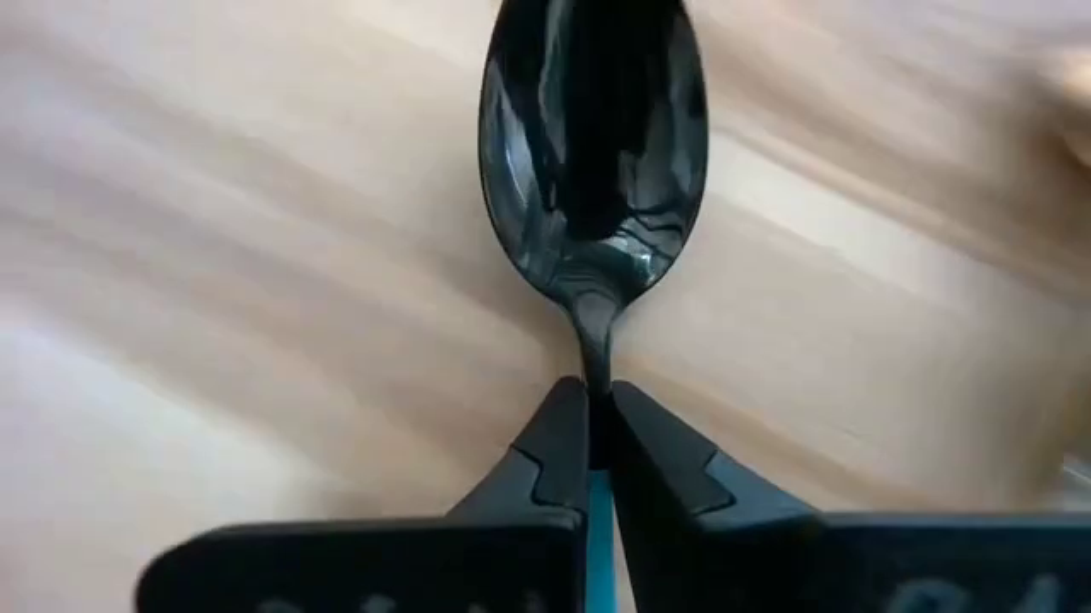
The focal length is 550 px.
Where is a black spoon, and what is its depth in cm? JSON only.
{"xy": [592, 128], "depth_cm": 9.3}
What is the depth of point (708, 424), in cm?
11.0
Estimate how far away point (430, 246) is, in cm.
11.5
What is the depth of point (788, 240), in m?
0.11
